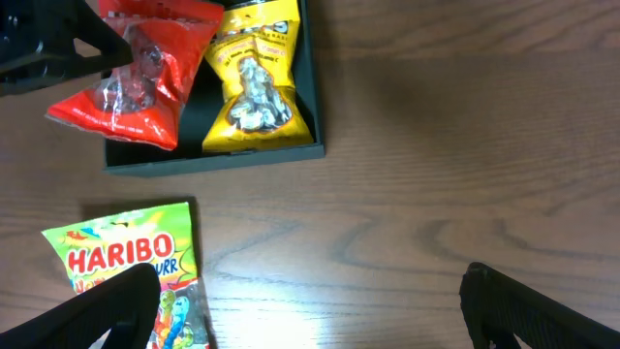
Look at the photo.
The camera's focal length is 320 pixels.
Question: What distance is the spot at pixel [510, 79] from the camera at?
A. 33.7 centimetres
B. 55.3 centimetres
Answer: A. 33.7 centimetres

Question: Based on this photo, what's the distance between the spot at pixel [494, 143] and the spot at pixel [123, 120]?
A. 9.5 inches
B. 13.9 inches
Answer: B. 13.9 inches

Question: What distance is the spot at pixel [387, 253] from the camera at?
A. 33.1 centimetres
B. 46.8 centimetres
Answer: A. 33.1 centimetres

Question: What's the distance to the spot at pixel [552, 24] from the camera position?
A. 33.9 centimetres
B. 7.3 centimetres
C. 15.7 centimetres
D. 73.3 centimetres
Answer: A. 33.9 centimetres

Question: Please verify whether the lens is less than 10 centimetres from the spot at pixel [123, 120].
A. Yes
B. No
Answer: B. No

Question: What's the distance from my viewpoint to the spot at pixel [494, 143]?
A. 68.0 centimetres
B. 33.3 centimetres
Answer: B. 33.3 centimetres

